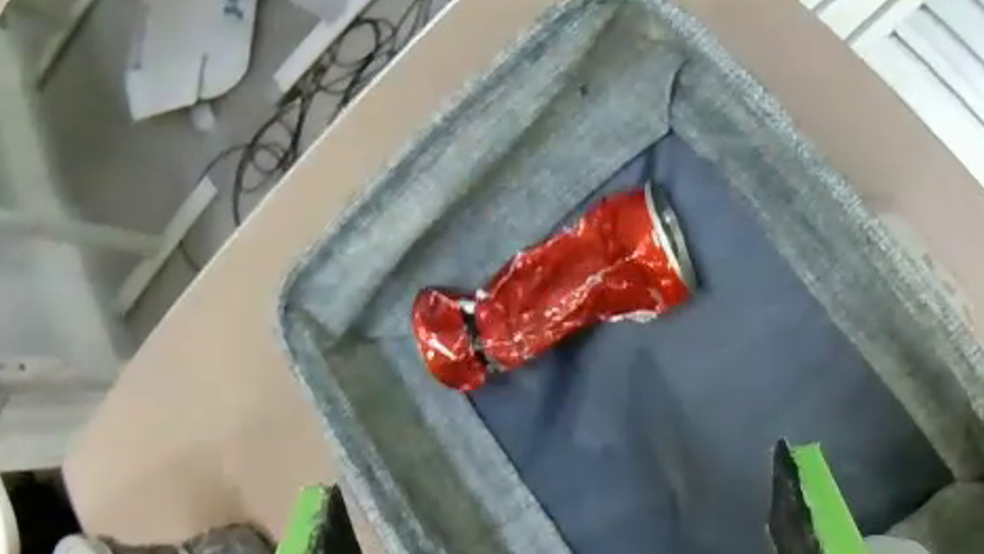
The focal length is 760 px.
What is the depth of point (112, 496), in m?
0.487
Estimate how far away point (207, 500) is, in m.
0.448
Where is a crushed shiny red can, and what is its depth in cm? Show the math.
Location: (618, 266)
Endpoints: (418, 341), (683, 236)
Size in pixels = sqrt((683 - 418)^2 + (341 - 236)^2) = 285 px
Physical size: about 12.6 cm
Depth = focal length * physical size / size in pixels = 760 * 12.6 / 285 = 33.6 cm
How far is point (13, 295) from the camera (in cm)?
148.0
